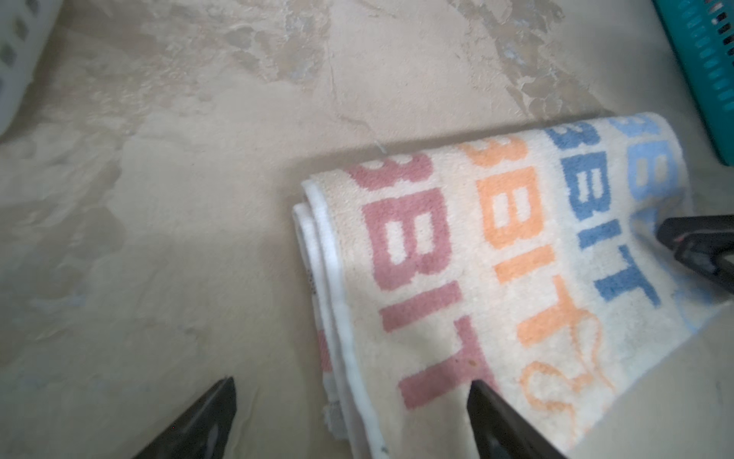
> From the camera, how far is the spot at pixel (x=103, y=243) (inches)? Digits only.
3.9
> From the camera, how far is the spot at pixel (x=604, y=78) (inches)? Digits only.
8.7
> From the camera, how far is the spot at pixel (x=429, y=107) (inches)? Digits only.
6.2
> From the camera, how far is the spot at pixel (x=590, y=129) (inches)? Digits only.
6.3
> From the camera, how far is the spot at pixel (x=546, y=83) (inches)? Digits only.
7.7
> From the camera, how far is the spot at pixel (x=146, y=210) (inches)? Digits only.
4.1
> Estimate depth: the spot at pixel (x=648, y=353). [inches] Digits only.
5.5
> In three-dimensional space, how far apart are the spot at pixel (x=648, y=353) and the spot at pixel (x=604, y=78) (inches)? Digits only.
8.1
